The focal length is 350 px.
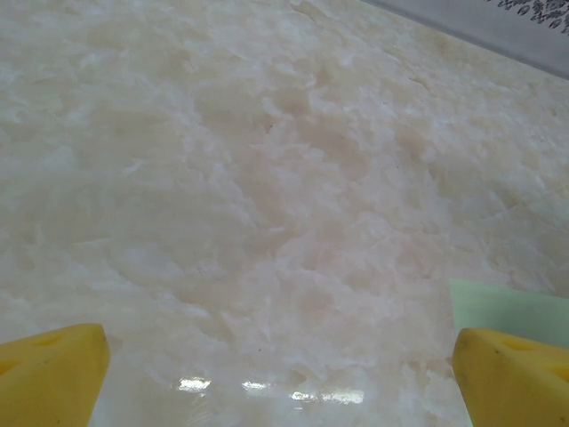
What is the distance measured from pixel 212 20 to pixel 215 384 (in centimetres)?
33.0

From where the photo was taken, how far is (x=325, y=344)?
9.99 inches

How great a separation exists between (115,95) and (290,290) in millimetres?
208

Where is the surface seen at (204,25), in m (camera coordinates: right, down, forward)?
(-0.074, -0.188, 0.341)

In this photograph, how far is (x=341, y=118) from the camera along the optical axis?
348 mm

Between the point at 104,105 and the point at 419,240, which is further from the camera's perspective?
the point at 419,240

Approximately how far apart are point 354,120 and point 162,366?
0.908 feet

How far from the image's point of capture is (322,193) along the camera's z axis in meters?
0.30

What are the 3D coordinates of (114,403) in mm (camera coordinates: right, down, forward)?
(-96, 109, 202)

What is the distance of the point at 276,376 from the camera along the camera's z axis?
0.771ft

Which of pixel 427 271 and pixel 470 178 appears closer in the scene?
pixel 427 271

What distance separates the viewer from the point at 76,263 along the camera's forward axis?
0.736 ft

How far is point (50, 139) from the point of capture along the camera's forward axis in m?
0.25

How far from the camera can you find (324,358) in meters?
0.25

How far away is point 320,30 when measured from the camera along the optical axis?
0.39 meters

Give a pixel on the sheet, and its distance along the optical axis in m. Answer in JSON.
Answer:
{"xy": [511, 310], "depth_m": 0.319}

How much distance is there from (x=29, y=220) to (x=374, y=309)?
0.833 ft

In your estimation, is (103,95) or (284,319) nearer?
(284,319)
